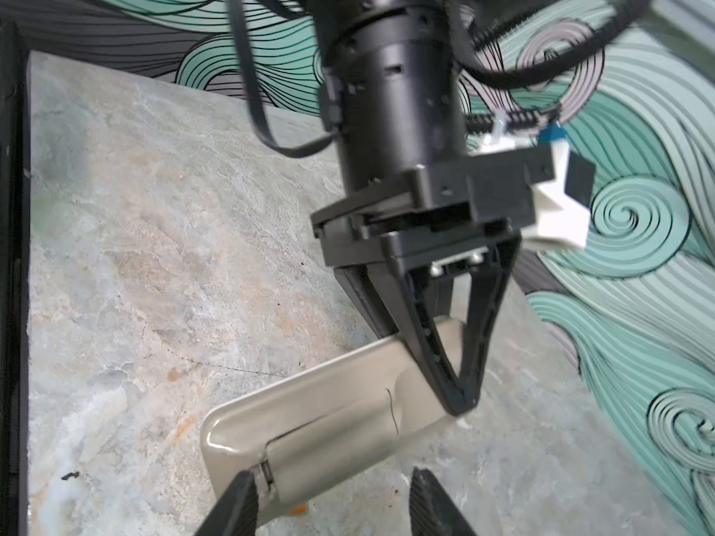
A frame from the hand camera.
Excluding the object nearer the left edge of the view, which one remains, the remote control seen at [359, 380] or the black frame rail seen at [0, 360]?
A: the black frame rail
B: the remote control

B

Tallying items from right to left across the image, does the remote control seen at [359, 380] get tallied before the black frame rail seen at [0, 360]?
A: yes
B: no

A

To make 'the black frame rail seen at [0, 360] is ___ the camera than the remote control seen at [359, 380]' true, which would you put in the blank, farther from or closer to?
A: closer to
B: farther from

B

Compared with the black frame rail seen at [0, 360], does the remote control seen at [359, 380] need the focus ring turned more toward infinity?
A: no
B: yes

A

